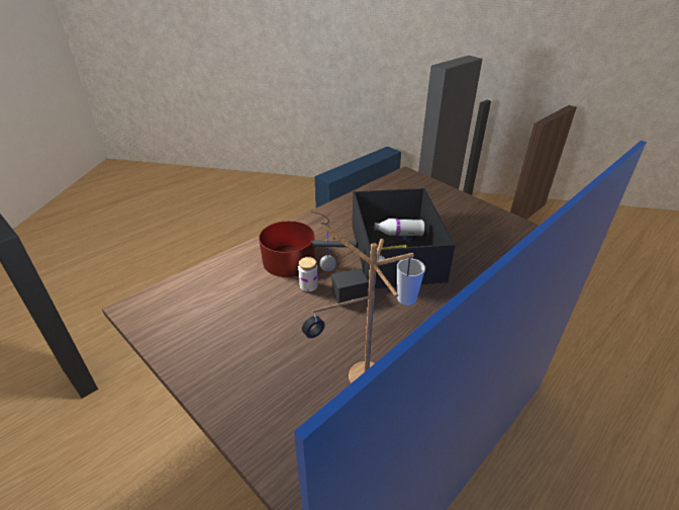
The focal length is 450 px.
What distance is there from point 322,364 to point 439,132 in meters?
1.717

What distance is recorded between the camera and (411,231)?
1721 millimetres

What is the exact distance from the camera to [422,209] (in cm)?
186.7

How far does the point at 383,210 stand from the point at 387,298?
0.458 metres

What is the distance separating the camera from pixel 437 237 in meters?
1.700

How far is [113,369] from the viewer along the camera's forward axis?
2478 millimetres

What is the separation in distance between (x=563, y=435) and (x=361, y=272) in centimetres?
142.3

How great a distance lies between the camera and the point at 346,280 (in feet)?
4.968

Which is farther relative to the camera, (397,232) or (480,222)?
(480,222)

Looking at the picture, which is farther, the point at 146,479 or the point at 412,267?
the point at 146,479

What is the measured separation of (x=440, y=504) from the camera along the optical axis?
1.688 m

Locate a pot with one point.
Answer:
(289, 241)

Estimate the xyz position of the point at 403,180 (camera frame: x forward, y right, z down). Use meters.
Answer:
(2.248, 0.324, -0.374)

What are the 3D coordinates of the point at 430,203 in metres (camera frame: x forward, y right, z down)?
(1.749, 0.360, -0.201)

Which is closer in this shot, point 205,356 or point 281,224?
point 205,356

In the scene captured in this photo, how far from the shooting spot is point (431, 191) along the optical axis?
2.162 m

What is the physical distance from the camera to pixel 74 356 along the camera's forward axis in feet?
7.223

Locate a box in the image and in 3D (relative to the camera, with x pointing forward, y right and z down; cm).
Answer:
(350,285), at (149.4, 3.6, 10.2)

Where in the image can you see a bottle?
(401, 227)

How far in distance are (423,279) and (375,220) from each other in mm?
408
